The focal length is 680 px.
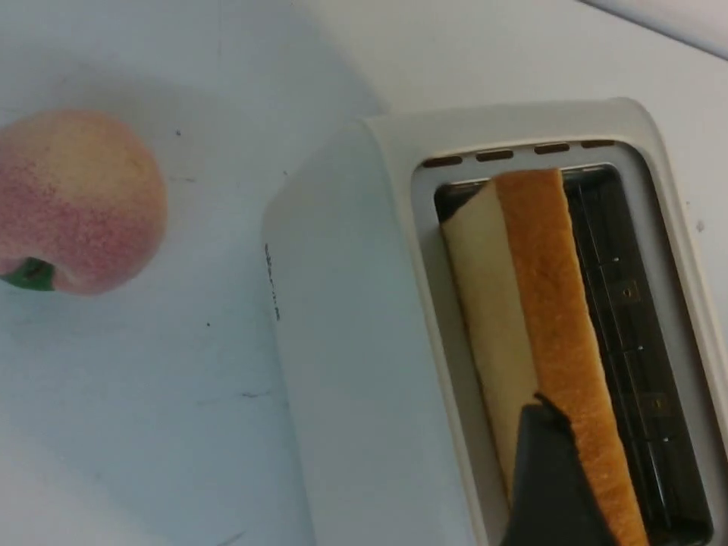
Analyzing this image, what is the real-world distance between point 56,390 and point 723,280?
0.427 m

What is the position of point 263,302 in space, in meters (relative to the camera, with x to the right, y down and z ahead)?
(-0.048, 0.015, 0.335)

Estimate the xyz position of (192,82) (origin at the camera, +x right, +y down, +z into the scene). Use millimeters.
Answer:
(-84, -93, 345)

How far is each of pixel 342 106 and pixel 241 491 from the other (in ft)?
0.668

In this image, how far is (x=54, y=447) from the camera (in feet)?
0.962

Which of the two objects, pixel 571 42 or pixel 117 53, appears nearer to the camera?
pixel 117 53

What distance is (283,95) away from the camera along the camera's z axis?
1.188 ft

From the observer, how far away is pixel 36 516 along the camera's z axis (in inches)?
11.31

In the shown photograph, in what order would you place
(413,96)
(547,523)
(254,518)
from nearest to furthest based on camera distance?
(547,523) < (254,518) < (413,96)

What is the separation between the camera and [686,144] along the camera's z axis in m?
0.492

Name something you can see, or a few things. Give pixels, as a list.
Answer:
- slice (551, 303)

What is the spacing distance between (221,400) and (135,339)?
46 mm

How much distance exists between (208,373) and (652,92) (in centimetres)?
37.3

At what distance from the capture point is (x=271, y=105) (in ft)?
1.174

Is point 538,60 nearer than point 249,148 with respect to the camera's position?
No

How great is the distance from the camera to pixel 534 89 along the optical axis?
1.455 ft

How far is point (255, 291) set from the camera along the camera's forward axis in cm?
33.5

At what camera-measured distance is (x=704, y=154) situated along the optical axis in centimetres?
49.9
